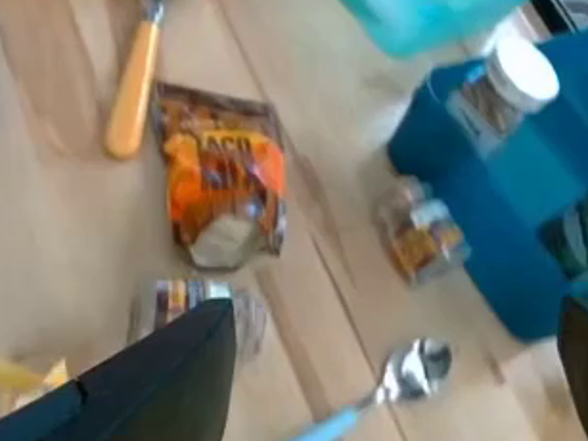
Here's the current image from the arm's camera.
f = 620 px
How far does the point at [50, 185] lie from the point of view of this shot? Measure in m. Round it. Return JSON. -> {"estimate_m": 0.32}
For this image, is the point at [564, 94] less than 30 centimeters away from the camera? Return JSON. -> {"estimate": false}
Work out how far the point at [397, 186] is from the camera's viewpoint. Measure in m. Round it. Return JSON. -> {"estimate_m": 0.37}
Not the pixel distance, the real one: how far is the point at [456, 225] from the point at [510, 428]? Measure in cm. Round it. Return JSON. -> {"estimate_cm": 13}
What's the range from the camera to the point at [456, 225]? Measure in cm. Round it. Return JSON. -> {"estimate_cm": 39}
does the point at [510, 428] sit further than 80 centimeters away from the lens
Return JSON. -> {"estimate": false}
